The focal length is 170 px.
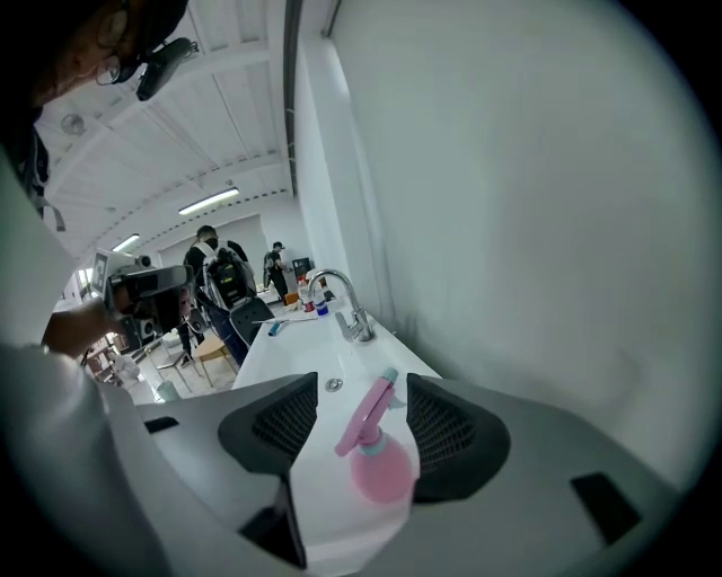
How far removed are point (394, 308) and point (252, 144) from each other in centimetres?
273.7

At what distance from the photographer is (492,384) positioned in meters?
0.37

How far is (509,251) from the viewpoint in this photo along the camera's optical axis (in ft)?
0.88

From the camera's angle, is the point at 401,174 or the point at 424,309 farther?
the point at 424,309

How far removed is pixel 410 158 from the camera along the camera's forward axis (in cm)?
43.0

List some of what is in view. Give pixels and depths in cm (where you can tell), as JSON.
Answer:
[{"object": "plain wall", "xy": [542, 227]}, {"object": "bottle", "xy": [379, 461]}, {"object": "chrome faucet", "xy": [361, 327], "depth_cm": 53.4}]

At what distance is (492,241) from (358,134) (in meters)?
0.76

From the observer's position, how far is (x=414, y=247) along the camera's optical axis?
0.56 meters

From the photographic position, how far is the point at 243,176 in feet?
7.53

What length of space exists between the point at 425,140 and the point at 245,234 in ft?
14.59

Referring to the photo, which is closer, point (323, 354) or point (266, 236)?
point (323, 354)

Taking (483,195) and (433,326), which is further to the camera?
(433,326)

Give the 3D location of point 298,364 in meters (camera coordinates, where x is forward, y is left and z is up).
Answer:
(0.512, 0.204, -0.248)

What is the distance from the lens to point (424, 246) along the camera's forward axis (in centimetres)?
51.4

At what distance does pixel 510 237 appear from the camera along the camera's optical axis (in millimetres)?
256

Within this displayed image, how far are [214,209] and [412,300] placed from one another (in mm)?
4702

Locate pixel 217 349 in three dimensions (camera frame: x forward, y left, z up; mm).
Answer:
(1363, 1449, -618)

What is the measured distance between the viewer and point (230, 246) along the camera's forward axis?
3.909 feet
